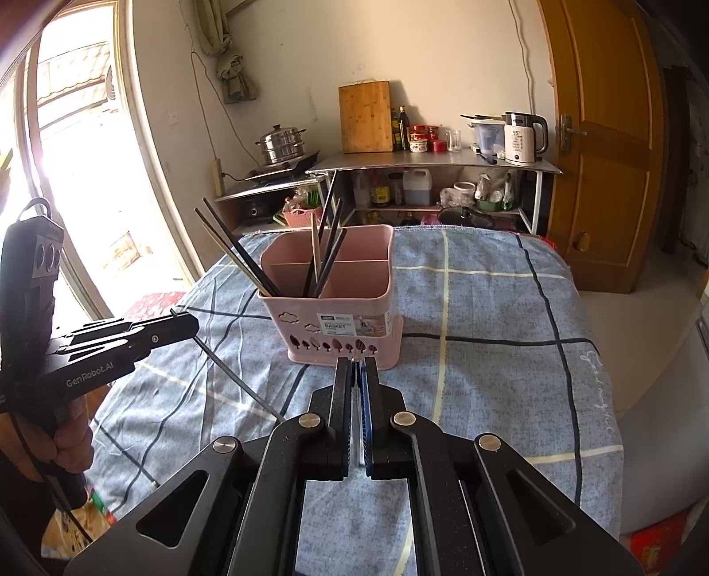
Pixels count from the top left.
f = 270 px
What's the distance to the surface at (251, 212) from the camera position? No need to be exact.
Roughly 1.6 metres from the viewpoint.

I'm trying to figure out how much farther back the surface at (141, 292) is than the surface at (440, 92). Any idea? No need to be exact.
About 1.1 metres.

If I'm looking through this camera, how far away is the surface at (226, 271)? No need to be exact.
Roughly 0.6 metres from the viewpoint.

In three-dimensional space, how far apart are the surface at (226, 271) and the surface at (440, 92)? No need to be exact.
About 1.4 metres apart.

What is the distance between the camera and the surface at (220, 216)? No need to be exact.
About 1.5 metres.

